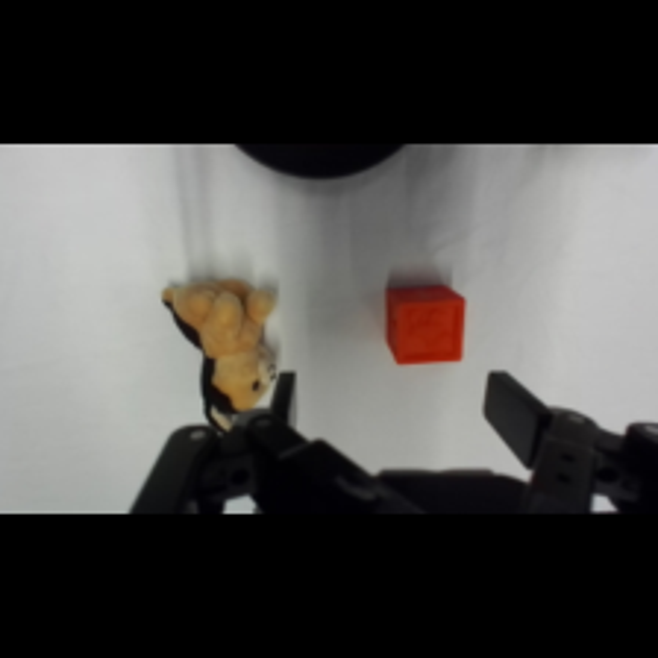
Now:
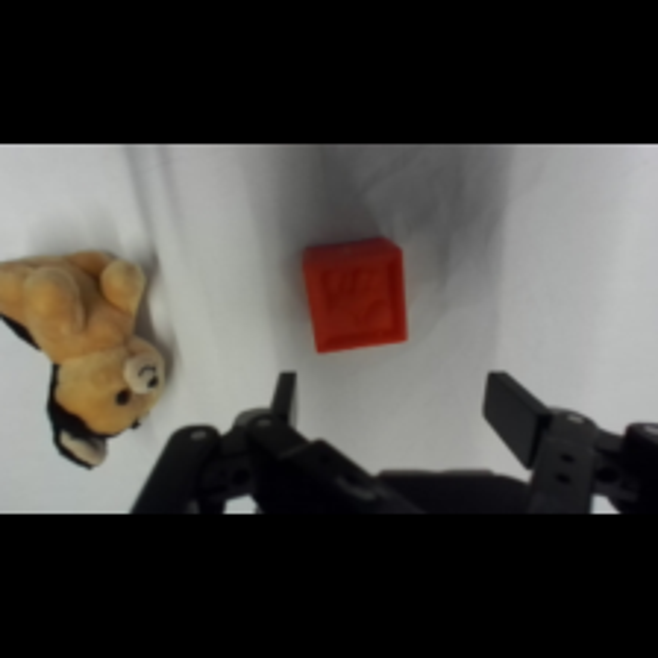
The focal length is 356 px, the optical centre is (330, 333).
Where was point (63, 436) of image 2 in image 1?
[212, 409]
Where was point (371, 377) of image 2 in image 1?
[422, 385]
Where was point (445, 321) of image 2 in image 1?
[482, 348]
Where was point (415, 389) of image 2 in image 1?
[455, 397]
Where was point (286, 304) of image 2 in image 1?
[367, 326]
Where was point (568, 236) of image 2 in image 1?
[577, 294]
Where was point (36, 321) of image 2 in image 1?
[216, 328]
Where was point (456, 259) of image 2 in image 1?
[495, 304]
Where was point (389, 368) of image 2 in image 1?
[436, 380]
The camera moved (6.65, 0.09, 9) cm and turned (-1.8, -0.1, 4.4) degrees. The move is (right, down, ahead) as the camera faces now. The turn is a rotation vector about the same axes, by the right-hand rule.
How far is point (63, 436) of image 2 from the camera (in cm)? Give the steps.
In image 1: (212, 409)
Lens distortion: small
Corrected for the turn = (212, 409) rotated by (1.8, 0.1, -4.4) degrees = (219, 406)
Shift in x = 219 - 63 = 156 px
Pixels from centre = 219 - 330 = -111 px
Depth = (focal length × move right - pixels from centre × move ahead) / shift = (356 × 6.65 - (-111) × 9) / 156 = (2367.4 - (-999)) / 156 = 3366.4 / 156 = 21.6 cm
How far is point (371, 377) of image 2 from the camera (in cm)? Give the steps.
In image 1: (422, 385)
Lens distortion: small
Corrected for the turn = (422, 385) rotated by (1.8, 0.1, -4.4) degrees = (426, 366)
Shift in x = 426 - 371 = 55 px
Pixels from centre = 426 - 330 = 96 px
Depth = (focal length × move right - pixels from centre × move ahead) / shift = (356 × 6.65 - 96 × 9) / 55 = (2367.4 - 864) / 55 = 1503.4 / 55 = 27.3 cm
